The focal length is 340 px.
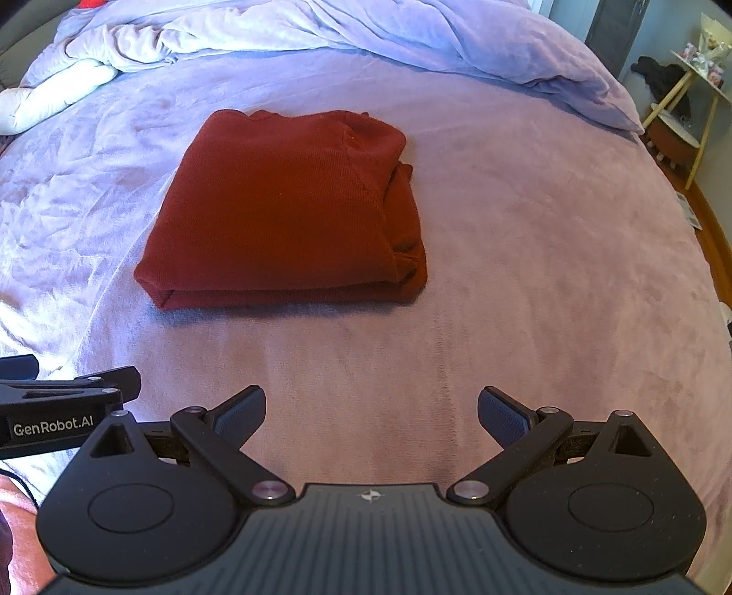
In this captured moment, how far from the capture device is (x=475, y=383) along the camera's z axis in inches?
9.14

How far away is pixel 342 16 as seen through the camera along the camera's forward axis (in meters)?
0.480

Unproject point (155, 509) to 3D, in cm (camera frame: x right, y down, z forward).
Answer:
(-3.8, 3.5, 4.4)

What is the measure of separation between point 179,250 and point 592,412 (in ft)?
1.099

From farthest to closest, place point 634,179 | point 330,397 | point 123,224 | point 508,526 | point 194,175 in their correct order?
point 634,179
point 123,224
point 194,175
point 330,397
point 508,526

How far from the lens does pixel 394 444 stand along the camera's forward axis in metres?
0.210

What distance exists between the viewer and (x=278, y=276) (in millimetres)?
231

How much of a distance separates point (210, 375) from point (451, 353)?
6.92 inches

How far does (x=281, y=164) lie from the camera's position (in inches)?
10.24

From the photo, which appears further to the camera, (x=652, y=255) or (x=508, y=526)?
(x=652, y=255)

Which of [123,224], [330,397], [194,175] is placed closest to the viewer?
[330,397]

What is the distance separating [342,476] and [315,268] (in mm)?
138

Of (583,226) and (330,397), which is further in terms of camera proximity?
(583,226)

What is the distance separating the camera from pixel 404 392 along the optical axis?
22.8 centimetres

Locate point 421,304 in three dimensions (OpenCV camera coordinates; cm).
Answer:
(3.8, -0.4, 26.1)

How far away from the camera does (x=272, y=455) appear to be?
0.203m

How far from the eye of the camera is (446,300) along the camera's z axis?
0.264 m

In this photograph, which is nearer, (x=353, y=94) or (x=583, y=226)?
(x=583, y=226)

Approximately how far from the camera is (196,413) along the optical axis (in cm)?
8.7

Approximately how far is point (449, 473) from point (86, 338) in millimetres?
317

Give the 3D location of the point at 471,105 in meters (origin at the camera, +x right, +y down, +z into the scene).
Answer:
(0.147, -0.302, 0.424)

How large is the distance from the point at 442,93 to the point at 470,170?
19.9 cm

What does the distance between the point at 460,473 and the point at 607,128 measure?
24.51 inches
